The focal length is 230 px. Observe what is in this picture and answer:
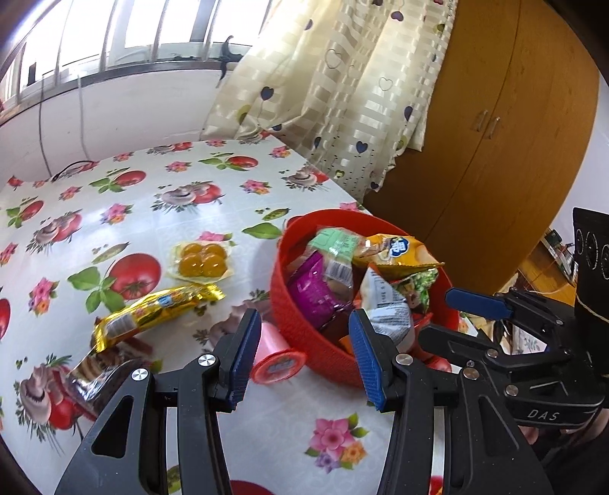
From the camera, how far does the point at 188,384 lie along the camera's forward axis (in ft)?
0.20

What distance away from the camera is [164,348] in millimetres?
168

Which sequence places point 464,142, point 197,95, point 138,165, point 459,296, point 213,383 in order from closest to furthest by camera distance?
point 213,383 < point 459,296 < point 138,165 < point 197,95 < point 464,142

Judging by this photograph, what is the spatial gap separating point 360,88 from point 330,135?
0.21 m

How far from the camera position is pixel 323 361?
0.17 meters

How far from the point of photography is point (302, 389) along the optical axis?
0.587 ft

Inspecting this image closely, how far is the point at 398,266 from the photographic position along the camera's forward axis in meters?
0.23

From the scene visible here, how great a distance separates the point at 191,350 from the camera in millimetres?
177

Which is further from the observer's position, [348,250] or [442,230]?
[442,230]

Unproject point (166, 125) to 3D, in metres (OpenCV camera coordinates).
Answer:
(-0.355, -0.341, 0.465)

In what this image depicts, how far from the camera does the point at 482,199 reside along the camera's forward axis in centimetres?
67.6

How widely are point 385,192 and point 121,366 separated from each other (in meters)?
1.11

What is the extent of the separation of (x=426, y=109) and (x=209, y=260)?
0.98 m

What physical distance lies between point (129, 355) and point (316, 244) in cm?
20.8

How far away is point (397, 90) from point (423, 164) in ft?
1.11

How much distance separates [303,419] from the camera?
0.16 metres

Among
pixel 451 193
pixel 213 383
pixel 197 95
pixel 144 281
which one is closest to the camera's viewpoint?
pixel 213 383

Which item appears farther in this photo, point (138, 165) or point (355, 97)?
point (355, 97)

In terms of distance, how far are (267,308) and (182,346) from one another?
0.09 m

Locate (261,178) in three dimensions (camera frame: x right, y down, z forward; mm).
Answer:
(-79, -147, 427)

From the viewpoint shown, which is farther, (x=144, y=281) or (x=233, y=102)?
(x=233, y=102)

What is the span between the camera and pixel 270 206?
36.2 cm

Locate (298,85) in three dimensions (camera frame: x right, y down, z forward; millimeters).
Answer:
(-12, -498, 554)
